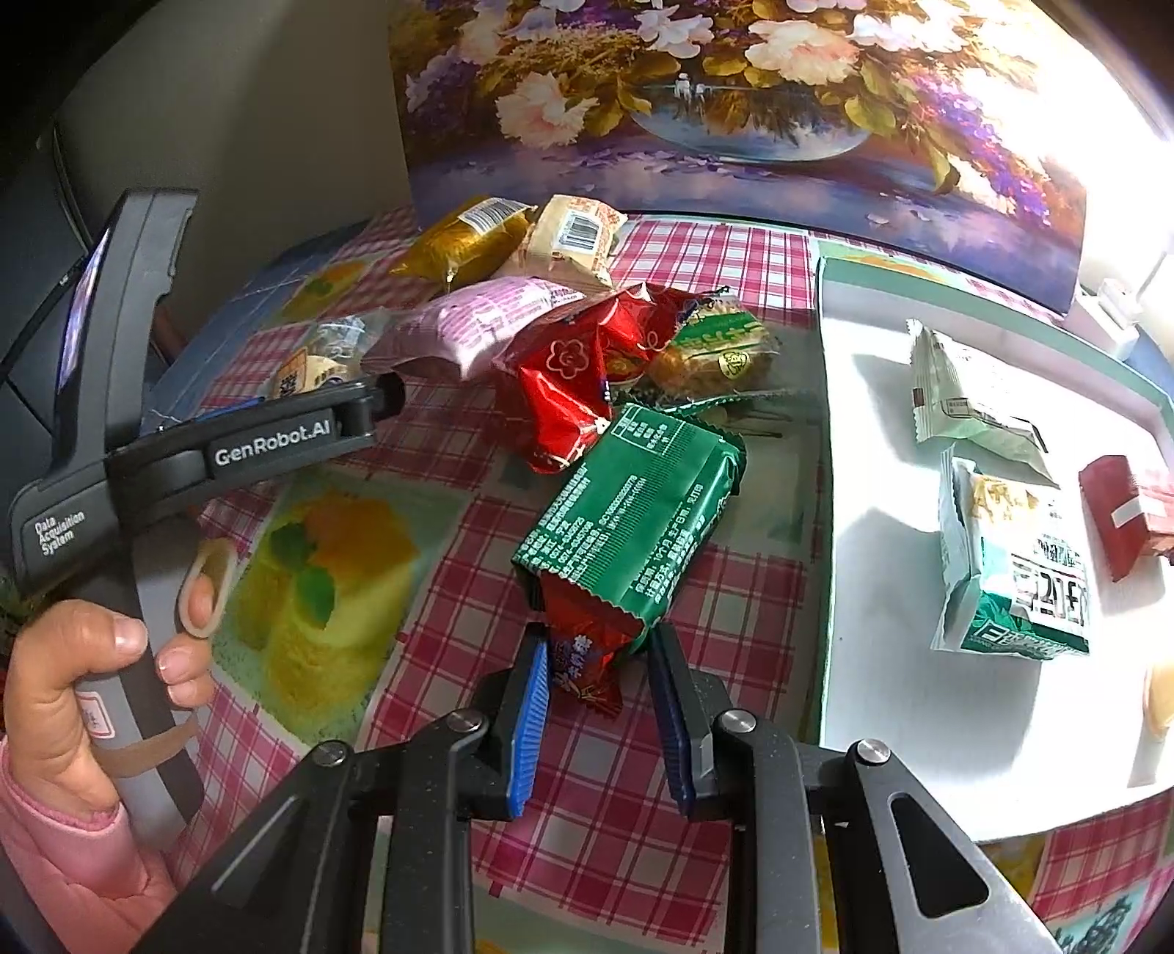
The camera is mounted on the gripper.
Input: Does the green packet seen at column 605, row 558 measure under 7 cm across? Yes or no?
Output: yes
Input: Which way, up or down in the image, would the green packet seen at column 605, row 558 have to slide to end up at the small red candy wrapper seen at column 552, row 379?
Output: up
